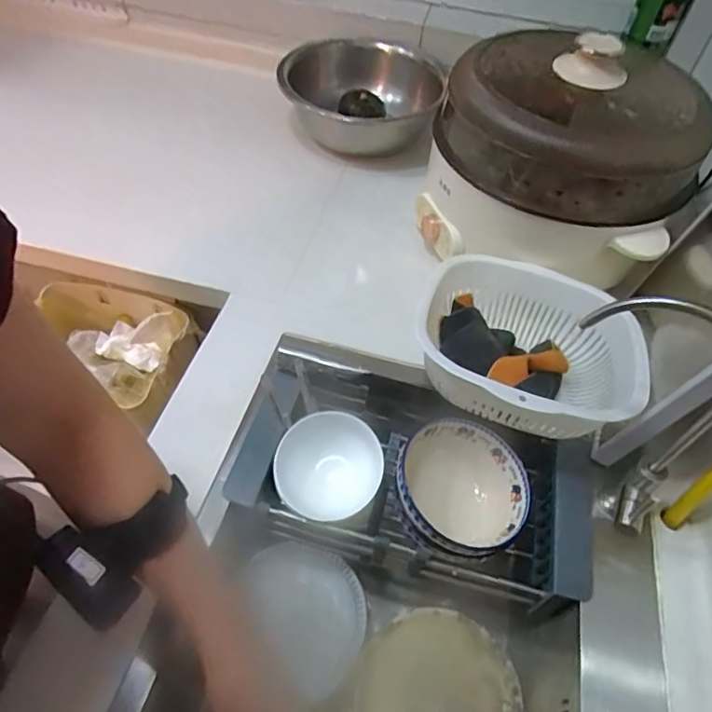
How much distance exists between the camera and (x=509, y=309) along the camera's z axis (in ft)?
2.314

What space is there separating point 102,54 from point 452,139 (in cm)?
85.0

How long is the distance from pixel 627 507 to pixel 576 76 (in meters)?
0.481

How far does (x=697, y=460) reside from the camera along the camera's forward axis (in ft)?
1.907

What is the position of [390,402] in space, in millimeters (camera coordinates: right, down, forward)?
(48, 64, 734)

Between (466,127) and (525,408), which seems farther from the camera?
(466,127)

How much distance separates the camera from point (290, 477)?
554 mm

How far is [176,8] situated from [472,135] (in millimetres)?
745

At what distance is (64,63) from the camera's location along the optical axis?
1.118 metres

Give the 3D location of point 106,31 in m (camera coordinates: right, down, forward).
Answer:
(-0.507, -0.661, 1.077)

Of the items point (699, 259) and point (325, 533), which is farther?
point (699, 259)

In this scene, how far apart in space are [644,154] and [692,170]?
5.7cm

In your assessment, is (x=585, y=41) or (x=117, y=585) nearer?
(x=117, y=585)

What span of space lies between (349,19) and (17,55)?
0.712 m

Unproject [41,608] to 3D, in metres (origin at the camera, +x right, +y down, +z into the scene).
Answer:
(-0.293, 0.235, 0.493)

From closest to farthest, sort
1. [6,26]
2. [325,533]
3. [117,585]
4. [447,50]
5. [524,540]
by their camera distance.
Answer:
[117,585] → [325,533] → [524,540] → [447,50] → [6,26]

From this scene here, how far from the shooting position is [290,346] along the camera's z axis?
2.071 feet

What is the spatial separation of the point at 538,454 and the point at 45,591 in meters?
0.538

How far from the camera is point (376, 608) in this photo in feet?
2.250

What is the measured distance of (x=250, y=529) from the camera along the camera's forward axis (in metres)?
0.665

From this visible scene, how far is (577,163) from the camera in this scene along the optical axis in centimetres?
59.7

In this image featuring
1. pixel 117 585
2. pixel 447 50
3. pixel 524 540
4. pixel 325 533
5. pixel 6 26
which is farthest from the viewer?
pixel 6 26

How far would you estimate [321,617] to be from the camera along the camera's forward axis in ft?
2.038
